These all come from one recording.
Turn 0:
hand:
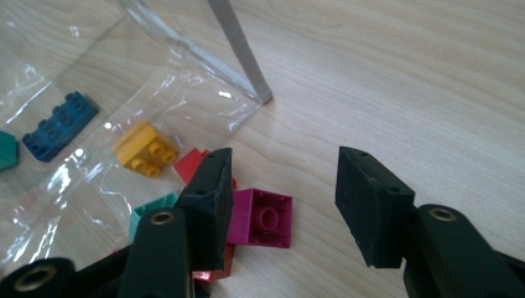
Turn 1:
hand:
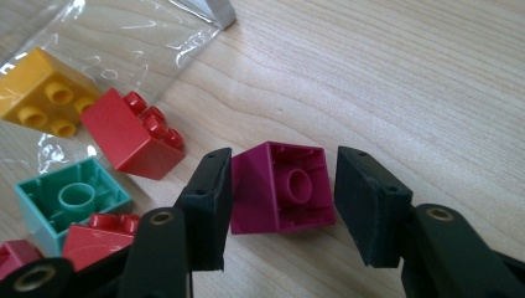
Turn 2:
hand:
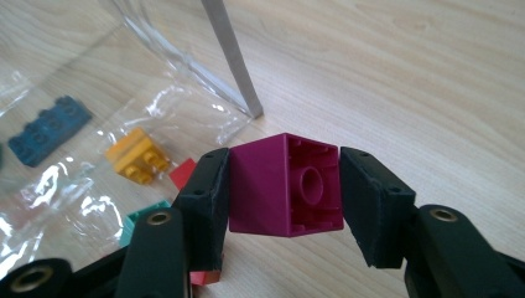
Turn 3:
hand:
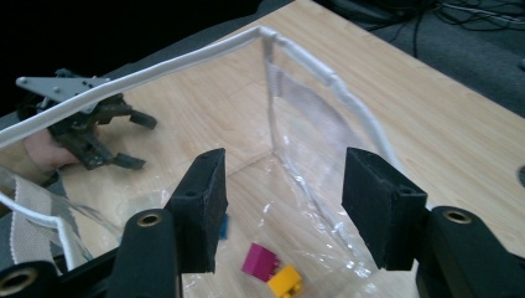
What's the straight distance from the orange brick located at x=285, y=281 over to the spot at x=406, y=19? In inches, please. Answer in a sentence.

The 3D distance between the orange brick located at x=285, y=281 and the spot at x=406, y=19 comes to 69.4 in.

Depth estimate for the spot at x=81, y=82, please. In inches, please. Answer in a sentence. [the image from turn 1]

The spot at x=81, y=82 appears at a camera distance of 5.2 in.

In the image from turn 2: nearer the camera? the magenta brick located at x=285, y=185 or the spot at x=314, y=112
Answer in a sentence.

Of the two, the magenta brick located at x=285, y=185 and the spot at x=314, y=112, the one nearest the camera is the magenta brick located at x=285, y=185.

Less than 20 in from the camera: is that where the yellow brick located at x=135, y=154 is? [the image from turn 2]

yes

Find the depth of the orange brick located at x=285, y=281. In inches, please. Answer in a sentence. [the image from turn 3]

Judging by eye, the orange brick located at x=285, y=281 is 10.8 in from the camera.

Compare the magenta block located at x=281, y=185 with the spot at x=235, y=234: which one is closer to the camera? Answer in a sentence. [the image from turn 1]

Checking the magenta block located at x=281, y=185 against the spot at x=235, y=234, the one with less depth is the magenta block located at x=281, y=185.

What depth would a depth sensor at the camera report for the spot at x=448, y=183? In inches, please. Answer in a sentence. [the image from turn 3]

Along the camera's viewing axis, the spot at x=448, y=183 is 13.7 in out.

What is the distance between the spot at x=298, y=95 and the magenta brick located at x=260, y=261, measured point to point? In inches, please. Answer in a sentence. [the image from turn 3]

The actual distance between the spot at x=298, y=95 and the magenta brick located at x=260, y=261 is close to 7.0 in.

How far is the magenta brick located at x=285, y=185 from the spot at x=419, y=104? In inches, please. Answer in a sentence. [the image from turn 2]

The real-world distance between the magenta brick located at x=285, y=185 and the spot at x=419, y=104 is approximately 6.9 in.

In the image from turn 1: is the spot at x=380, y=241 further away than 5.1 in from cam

no

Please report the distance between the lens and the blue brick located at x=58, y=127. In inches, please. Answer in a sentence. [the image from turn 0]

The distance from the camera to the blue brick located at x=58, y=127 is 9.3 in.

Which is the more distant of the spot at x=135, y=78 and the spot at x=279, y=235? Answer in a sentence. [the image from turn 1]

Of the spot at x=135, y=78 and the spot at x=279, y=235, the camera is farther from the spot at x=135, y=78.

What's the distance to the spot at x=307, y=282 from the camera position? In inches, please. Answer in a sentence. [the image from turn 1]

The spot at x=307, y=282 lies at roughly 4.3 in from the camera.

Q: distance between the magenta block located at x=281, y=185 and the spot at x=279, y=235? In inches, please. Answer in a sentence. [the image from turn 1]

In the real scene, the magenta block located at x=281, y=185 and the spot at x=279, y=235 are separated by 1.5 in, point to point.

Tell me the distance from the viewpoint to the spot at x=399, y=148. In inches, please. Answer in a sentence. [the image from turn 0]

From the lens, the spot at x=399, y=148 is about 6.9 in away.

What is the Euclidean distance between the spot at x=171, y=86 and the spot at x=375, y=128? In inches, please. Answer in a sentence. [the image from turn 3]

Going straight from the spot at x=171, y=86 to the spot at x=375, y=128 covers 16.6 in.

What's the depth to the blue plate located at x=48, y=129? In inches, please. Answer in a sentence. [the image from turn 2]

The distance between the lens and the blue plate located at x=48, y=129 is 9.3 in.

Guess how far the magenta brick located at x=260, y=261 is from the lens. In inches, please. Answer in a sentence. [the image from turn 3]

Seen from the camera, the magenta brick located at x=260, y=261 lies at a depth of 11.3 in.

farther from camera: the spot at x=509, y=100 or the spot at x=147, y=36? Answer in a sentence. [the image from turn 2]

Measured from the camera, the farther of the spot at x=509, y=100 and the spot at x=147, y=36 is the spot at x=147, y=36.

